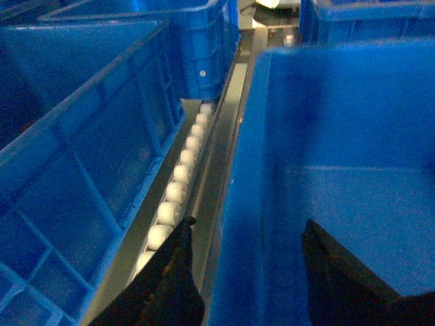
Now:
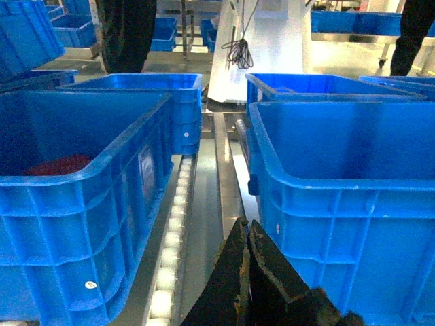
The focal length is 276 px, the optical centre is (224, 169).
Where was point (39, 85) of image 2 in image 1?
[38, 12]
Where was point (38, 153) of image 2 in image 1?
[40, 103]
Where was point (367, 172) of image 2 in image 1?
out of view
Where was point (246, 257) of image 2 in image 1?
on the gripper
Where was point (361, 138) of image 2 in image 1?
out of view
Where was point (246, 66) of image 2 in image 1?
out of view
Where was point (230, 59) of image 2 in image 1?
out of view
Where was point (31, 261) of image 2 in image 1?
out of view
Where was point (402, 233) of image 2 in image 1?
out of view
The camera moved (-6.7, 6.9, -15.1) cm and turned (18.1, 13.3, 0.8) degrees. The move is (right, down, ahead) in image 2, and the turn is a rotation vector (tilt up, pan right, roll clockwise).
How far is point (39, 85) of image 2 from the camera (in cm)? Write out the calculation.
In image 1: (38, 12)
Lens distortion: small
With the camera's turn undone = (38, 12) rotated by (-18.1, -13.3, -0.8) degrees = (-41, 97)
Parallax in x = -41 − 39 = -80 px
Pixels from centre = -41 − 224 = -265 px
Depth = (focal length × move right − pixels from centre × move ahead) / parallax = (276 × (-6.7) − (-265) × (-15.1)) / (-80) = (-1849.2 − 4001.5) / (-80) = -5850.7 / (-80) = 73.1 cm
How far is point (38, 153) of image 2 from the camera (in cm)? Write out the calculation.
In image 1: (40, 103)
Lens distortion: small
With the camera's turn undone = (40, 103) rotated by (-18.1, -13.3, -0.8) degrees = (-65, 191)
Parallax in x = -65 − 38 = -103 px
Pixels from centre = -65 − 224 = -289 px
Depth = (focal length × move right − pixels from centre × move ahead) / parallax = (276 × (-6.7) − (-289) × (-15.1)) / (-103) = (-1849.2 − 4363.9) / (-103) = -6213.1 / (-103) = 60.3 cm
